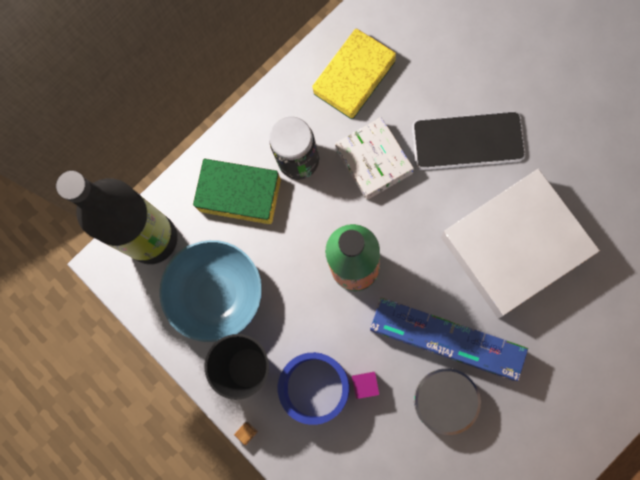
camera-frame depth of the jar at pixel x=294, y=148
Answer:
1.000 m
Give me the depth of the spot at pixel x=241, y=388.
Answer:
1.038 m
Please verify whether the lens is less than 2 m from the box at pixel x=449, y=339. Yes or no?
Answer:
yes
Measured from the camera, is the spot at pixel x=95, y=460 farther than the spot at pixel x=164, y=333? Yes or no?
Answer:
yes
